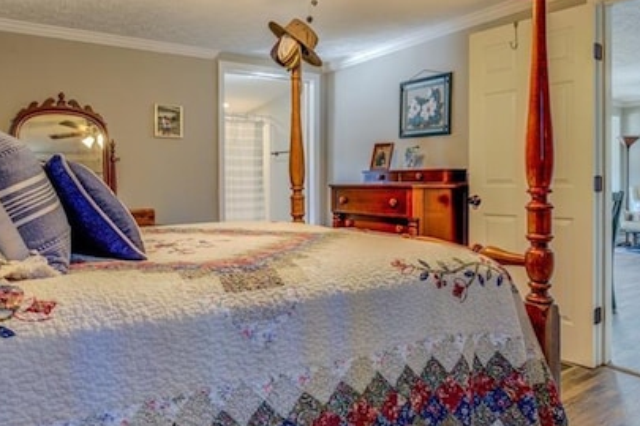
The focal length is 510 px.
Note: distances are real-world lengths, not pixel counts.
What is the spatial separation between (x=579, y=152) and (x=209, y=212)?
3098mm

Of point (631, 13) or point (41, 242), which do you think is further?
point (631, 13)

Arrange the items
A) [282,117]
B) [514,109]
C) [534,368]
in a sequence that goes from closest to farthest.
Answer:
[534,368], [514,109], [282,117]

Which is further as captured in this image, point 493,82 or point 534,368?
point 493,82

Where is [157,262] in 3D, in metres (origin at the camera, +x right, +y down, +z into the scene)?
(-0.41, 0.13, 1.30)

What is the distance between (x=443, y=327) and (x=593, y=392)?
5.52 ft

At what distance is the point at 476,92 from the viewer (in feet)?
11.0

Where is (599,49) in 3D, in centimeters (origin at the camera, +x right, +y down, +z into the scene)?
(155, -91, 275)

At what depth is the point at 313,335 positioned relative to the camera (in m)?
1.11

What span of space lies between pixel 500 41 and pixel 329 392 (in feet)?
9.12

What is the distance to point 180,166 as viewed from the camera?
14.8ft

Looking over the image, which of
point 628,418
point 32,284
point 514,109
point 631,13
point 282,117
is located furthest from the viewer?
point 282,117

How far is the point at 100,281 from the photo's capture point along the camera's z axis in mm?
1049

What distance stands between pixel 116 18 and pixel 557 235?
332 cm

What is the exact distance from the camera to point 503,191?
3.19 m

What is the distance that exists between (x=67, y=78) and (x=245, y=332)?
3.73 meters

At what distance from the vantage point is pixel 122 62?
13.9 feet

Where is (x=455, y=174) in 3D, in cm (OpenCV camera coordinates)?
(92, -26, 338)

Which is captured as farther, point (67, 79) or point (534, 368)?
point (67, 79)

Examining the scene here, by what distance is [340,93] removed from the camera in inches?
193

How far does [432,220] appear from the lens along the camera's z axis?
3297 mm

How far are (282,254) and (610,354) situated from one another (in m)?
2.49

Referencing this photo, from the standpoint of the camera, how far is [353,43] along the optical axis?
14.1 ft
